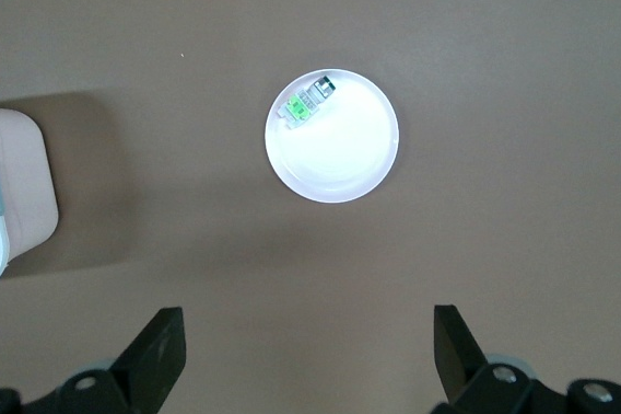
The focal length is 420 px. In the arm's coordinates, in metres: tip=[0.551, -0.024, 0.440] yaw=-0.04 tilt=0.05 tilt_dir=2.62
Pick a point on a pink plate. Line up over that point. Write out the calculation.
Pink plate: at (340, 162)
Spot straight below the gripper: (339, 171)
Gap right in the picture ≈ 0.002 m
Gap up in the picture ≈ 0.012 m
Picture right, in the arm's axes = (cos(yaw), sin(yaw)) = (cos(-0.04), sin(-0.04)) = (0.999, -0.040)
Picture up, in the arm's axes = (-sin(yaw), cos(yaw)) = (0.040, 0.999)
Move = gap right × picture right + gap up × picture up = 0.002 × (0.999, -0.040) + 0.012 × (0.040, 0.999) = (0.002, 0.012) m
Target = tip + move = (0.551, -0.024) + (0.002, 0.012) = (0.553, -0.012) m
Length of the move = √(0.002² + 0.012²) = 0.012 m
Lined up already (within 0.02 m)? 0.012 < 0.02, so yes
